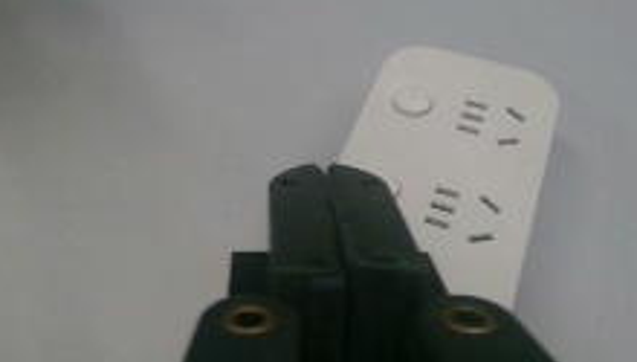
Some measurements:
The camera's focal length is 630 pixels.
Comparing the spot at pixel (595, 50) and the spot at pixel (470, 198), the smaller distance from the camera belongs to the spot at pixel (470, 198).
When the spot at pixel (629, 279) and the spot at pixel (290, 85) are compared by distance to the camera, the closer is the spot at pixel (629, 279).
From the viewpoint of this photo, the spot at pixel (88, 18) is 32 cm away.
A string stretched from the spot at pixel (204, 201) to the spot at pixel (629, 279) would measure 16 cm.
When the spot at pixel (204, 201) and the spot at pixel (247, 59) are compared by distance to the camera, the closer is the spot at pixel (204, 201).
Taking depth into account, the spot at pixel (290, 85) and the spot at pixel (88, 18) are 12 cm apart.
